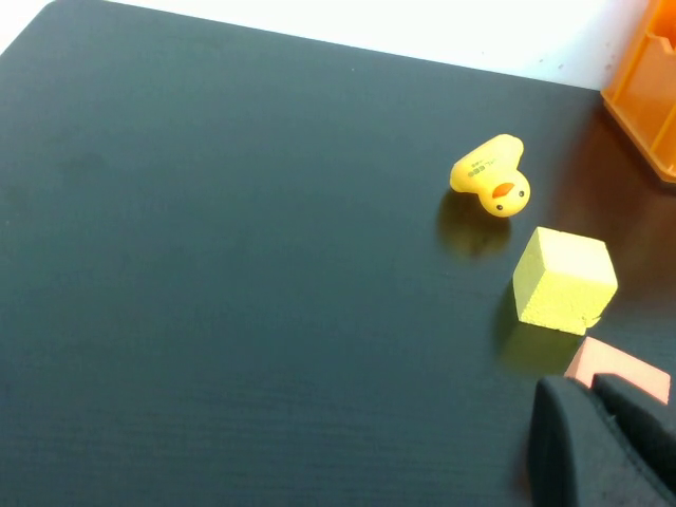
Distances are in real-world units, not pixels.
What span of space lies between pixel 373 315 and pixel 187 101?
22.2 centimetres

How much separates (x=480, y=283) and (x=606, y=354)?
91 mm

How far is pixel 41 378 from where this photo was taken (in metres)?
0.252

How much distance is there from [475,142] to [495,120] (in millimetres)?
47

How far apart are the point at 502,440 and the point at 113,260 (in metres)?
0.196

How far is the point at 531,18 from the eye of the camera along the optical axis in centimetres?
56.0

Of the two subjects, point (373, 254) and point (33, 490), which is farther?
point (373, 254)

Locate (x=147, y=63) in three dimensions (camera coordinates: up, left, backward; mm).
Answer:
(147, 137, -473)

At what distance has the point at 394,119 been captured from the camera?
1.572ft

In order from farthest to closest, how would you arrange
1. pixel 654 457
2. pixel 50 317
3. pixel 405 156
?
pixel 405 156 > pixel 50 317 > pixel 654 457

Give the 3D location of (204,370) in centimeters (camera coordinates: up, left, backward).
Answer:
(-4.5, 5.5, -26.9)

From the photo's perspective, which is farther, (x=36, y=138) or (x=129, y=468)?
(x=36, y=138)

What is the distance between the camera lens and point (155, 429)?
24.4 centimetres

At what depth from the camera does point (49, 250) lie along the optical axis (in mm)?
306

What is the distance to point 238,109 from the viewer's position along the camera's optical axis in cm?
44.6

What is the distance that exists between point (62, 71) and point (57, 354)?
258 millimetres

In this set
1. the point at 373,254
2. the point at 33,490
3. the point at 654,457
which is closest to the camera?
the point at 654,457

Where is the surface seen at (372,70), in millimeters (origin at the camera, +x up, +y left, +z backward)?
(163, -32, -541)

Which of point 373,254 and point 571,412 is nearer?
point 571,412

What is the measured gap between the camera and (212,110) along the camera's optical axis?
0.438m

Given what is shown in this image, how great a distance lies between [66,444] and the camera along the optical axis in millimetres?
233

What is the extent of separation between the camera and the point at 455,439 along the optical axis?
0.265 metres

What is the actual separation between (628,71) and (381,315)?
0.364 meters
